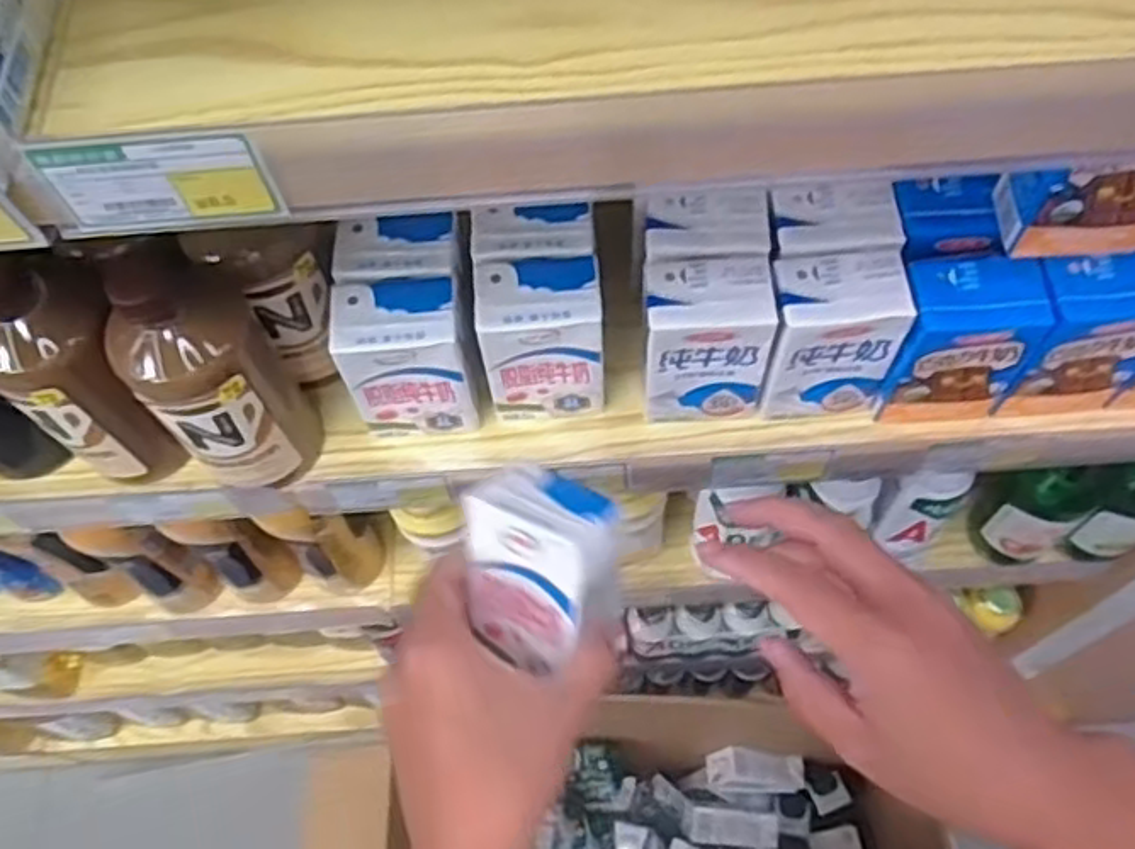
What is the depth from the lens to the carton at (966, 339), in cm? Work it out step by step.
Edge pixels: (880, 419), (1039, 262)
Real size parallel to the image plane: about 12.1 cm
Size in pixels = sqrt((1039 - 880)^2 + (419 - 262)^2) = 223 px
Focal length: about 960 px
Depth = focal length * real size / size in pixels = 960 * 12.1 / 223 = 52.1 cm
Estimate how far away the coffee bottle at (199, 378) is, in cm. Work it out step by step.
Edge pixels: (109, 258), (298, 477)
Real size parallel to the image plane: about 15.1 cm
Size in pixels = sqrt((298 - 109)^2 + (477 - 258)^2) = 289 px
Depth = focal length * real size / size in pixels = 960 * 15.1 / 289 = 50.2 cm
